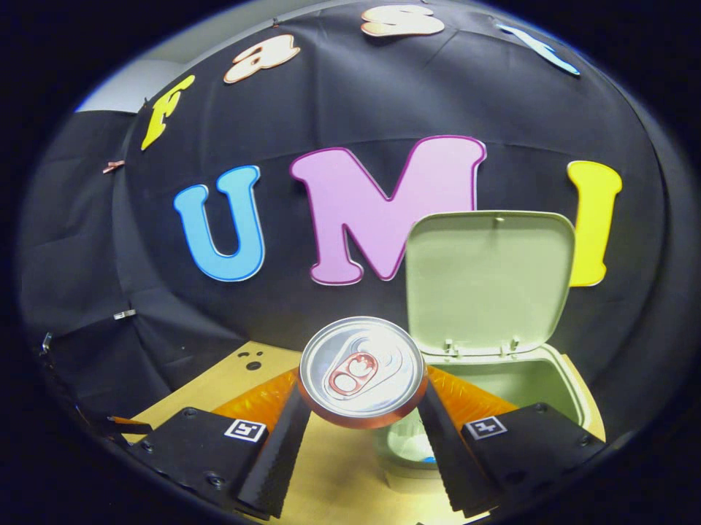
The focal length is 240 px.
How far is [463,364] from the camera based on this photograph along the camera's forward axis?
0.236 meters

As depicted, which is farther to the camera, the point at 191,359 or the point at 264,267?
the point at 191,359

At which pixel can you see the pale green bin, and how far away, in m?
(536,379), 0.194 m

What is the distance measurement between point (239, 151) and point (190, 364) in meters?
0.972

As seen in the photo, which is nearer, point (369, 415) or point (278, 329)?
point (369, 415)

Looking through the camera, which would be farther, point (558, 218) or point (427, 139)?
point (427, 139)

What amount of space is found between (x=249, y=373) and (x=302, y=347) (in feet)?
0.699

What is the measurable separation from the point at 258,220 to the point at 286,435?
499mm

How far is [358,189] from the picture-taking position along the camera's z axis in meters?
0.400

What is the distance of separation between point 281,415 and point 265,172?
0.489m

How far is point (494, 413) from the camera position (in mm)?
65

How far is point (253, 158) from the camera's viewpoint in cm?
43.5

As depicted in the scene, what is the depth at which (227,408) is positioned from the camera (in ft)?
0.249

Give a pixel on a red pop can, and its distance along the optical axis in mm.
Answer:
[361, 370], 91 mm

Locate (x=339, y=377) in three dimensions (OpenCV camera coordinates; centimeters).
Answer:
(-0.5, 5.6, 9.1)

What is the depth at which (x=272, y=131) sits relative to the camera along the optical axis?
40.3 centimetres

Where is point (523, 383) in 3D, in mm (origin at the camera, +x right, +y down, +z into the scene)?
(232, 184, 213)

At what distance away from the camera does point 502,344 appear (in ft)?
0.737

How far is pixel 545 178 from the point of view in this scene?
0.280 metres
